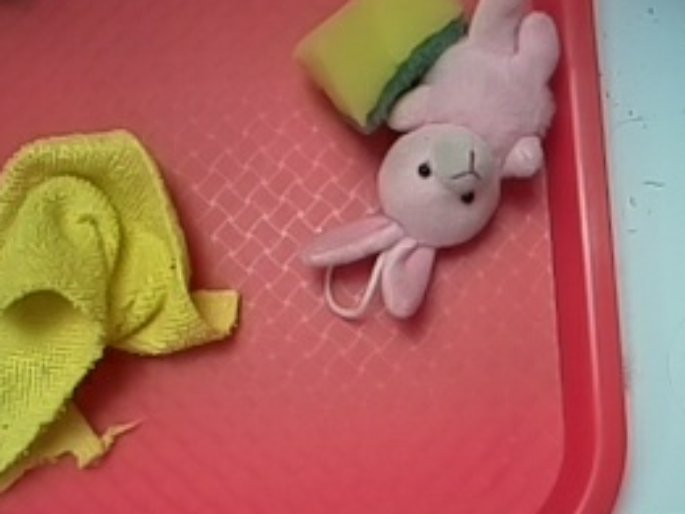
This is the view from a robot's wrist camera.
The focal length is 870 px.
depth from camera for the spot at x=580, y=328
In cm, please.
I'd say 28.9 cm.

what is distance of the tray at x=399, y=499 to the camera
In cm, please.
About 29.0 cm.

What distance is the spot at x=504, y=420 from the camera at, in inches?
I'd say 11.6 in.

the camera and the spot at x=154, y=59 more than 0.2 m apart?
Yes

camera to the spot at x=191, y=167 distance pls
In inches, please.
I'd say 12.4 in.

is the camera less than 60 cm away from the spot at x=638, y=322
Yes

